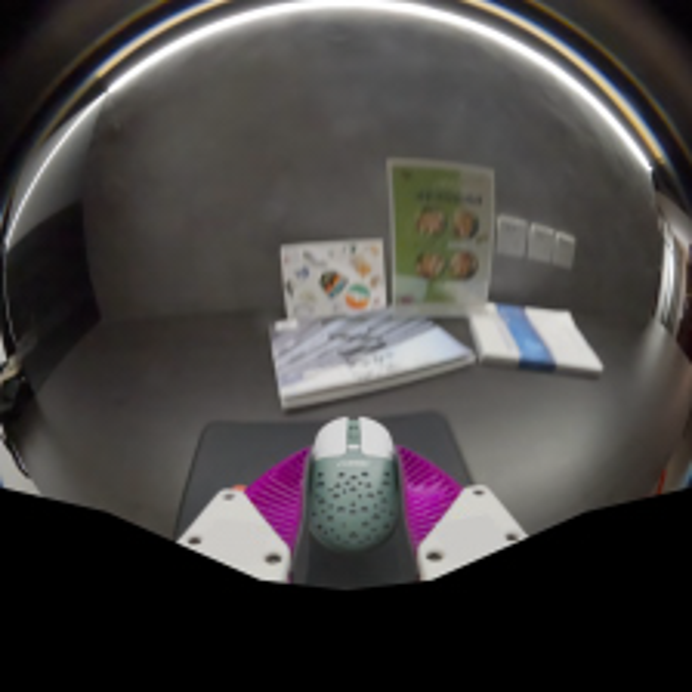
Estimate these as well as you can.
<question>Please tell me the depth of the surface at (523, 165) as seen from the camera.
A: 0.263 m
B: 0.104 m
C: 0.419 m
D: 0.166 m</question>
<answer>C</answer>
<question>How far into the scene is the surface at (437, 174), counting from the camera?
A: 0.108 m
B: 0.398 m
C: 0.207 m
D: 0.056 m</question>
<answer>B</answer>
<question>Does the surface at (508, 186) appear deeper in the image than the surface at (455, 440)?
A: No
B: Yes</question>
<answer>B</answer>
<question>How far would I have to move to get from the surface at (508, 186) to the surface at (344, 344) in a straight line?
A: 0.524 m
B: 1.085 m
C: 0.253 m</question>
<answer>A</answer>
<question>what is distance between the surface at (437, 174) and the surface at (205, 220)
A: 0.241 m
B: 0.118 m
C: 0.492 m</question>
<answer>C</answer>
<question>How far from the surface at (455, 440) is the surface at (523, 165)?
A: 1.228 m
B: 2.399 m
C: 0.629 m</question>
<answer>C</answer>
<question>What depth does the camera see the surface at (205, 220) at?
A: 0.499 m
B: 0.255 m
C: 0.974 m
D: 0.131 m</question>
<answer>A</answer>
